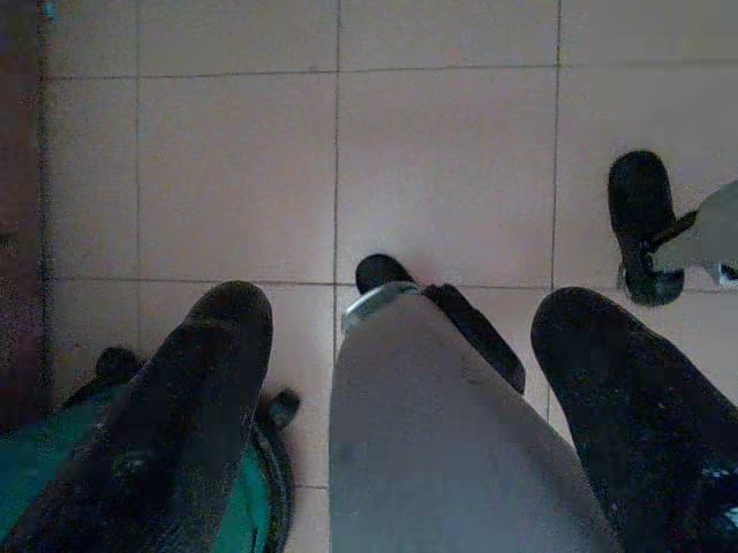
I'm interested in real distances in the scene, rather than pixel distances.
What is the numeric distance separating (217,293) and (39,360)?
2.310 ft

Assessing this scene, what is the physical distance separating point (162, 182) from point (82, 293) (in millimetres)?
195

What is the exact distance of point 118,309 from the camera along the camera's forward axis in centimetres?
64.8

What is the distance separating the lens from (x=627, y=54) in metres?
0.568

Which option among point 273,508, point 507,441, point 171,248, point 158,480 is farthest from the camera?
point 171,248

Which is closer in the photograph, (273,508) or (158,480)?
(158,480)

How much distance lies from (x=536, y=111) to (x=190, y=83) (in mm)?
450

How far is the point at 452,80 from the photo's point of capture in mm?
587

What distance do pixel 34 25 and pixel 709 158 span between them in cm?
86.9

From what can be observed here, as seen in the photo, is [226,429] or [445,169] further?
[445,169]

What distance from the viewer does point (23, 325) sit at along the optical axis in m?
0.602

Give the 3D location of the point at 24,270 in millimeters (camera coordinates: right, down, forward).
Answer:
(-447, -2, 591)

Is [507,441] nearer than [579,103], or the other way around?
[507,441]

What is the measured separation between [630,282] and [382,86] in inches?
14.86

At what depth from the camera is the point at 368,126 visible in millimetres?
602

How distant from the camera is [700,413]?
0.062 m

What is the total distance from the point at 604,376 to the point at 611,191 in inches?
22.24

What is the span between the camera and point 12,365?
0.588 metres

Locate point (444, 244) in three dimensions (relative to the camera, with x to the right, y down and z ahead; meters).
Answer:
(0.091, -0.036, 0.605)

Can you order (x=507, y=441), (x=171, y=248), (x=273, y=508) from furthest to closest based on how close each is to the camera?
(x=171, y=248), (x=273, y=508), (x=507, y=441)

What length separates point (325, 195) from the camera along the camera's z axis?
61.3 cm

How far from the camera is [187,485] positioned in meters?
0.060

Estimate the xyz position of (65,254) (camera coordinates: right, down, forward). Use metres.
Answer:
(-0.431, -0.025, 0.644)
